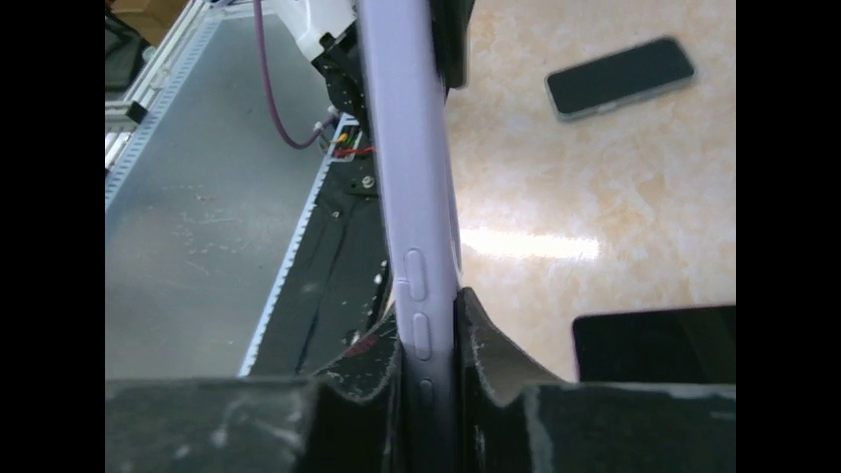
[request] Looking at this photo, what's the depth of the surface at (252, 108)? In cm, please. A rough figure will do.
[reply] Approx. 65 centimeters
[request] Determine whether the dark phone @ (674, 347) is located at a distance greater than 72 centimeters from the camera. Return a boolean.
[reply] False
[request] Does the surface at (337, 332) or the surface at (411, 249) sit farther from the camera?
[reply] The surface at (337, 332)
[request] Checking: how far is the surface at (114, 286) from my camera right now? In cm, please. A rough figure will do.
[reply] Approx. 57 centimeters
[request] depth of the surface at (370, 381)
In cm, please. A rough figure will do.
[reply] Approx. 7 centimeters
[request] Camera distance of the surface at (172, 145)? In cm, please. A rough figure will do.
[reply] Approx. 67 centimeters
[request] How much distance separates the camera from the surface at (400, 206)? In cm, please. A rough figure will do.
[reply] Approx. 9 centimeters
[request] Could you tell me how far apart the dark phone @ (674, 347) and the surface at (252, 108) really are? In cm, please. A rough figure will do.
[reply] Approx. 63 centimeters
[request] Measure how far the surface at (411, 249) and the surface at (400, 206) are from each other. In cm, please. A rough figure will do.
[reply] Approx. 1 centimeter
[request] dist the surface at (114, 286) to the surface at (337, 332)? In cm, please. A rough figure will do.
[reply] Approx. 34 centimeters
